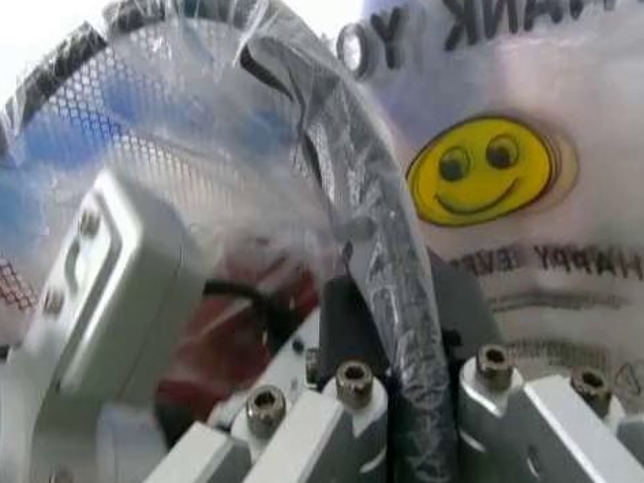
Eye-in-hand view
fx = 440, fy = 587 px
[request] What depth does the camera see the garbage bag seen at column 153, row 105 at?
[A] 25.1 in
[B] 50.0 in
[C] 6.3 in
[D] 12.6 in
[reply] [C] 6.3 in
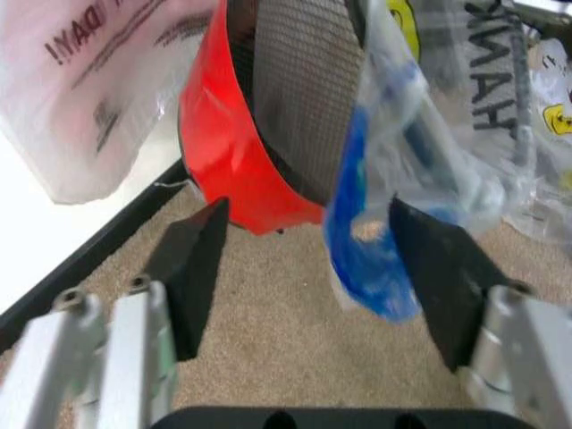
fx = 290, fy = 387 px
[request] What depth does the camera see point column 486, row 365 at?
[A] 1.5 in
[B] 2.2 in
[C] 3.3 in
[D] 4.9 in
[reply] [C] 3.3 in
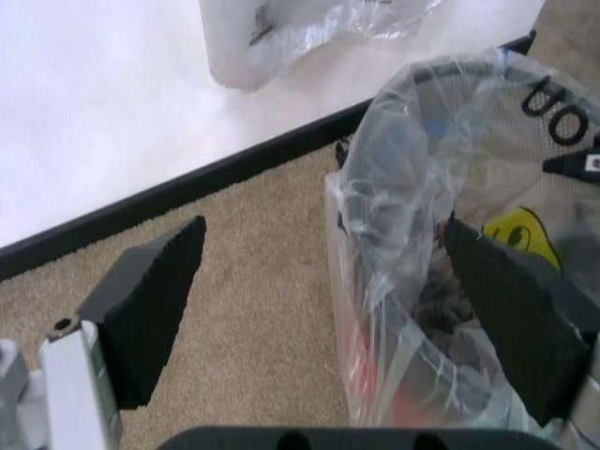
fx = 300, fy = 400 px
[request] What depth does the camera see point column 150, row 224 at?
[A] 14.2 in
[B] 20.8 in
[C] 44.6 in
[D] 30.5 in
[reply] [B] 20.8 in
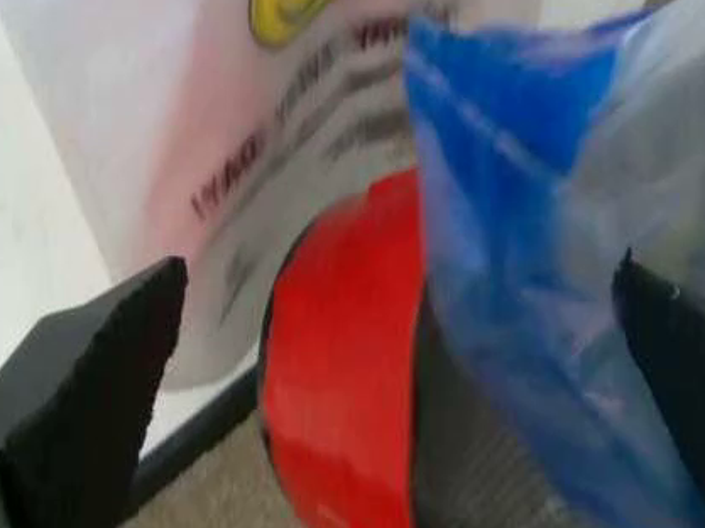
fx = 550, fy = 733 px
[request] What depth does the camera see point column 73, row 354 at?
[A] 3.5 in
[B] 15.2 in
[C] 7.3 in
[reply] [A] 3.5 in
